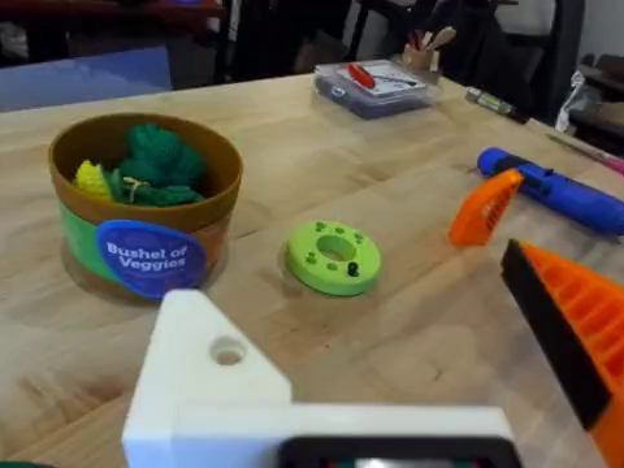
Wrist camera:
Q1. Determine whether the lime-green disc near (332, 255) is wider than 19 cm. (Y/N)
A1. N

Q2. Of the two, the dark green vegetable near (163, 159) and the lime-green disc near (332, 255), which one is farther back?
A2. Probably the lime-green disc.

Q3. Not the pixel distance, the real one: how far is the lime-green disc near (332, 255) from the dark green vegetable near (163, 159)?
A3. 17.9 cm or so.

